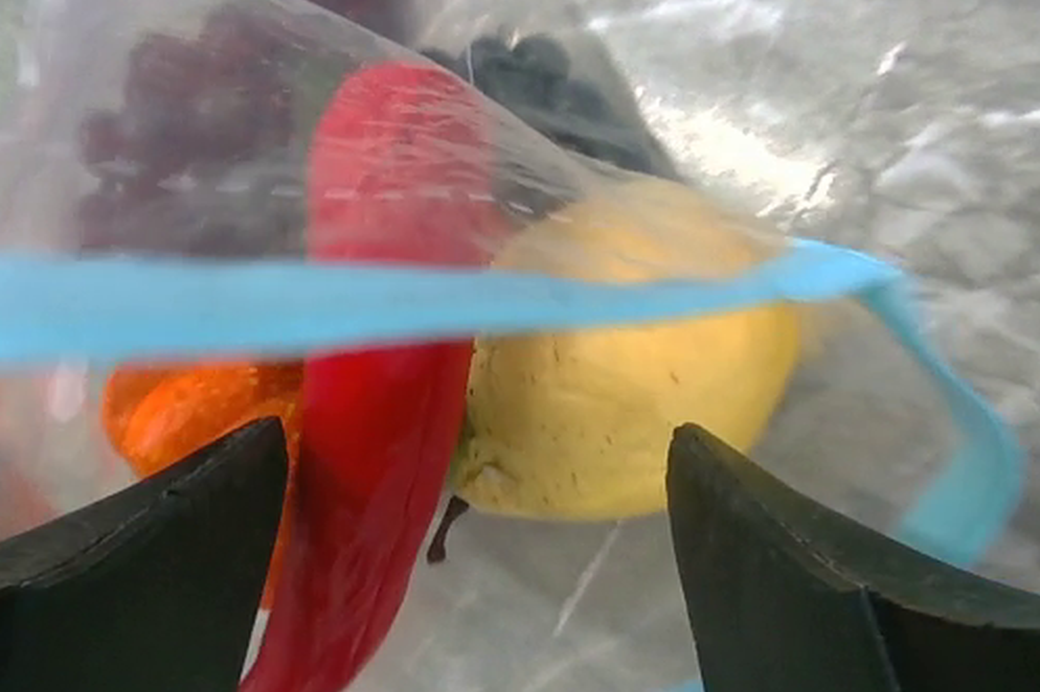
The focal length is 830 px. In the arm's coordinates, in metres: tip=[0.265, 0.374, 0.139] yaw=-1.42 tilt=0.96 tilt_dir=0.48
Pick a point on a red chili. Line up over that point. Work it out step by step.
Red chili: pixel (365, 429)
Going straight down, the gripper lands at: (546, 426)
Error right in the image ≈ -0.016 m
Error up in the image ≈ 0.002 m
Image right, in the arm's axes = (cos(yaw), sin(yaw)) = (cos(-1.42), sin(-1.42)) = (0.150, -0.989)
Image up, in the arm's axes = (-sin(yaw), cos(yaw)) = (0.989, 0.150)
Move = error right × image right + error up × image up = -0.016 × (0.150, -0.989) + 0.002 × (0.989, 0.150) = (0.000, 0.016) m
Target = tip + move = (0.265, 0.374) + (0.000, 0.016) = (0.265, 0.390) m
Length of the move = √(0.000² + 0.016²) = 0.016 m
Lined up before the move (within 0.02 m)? 0.016 < 0.02, so yes
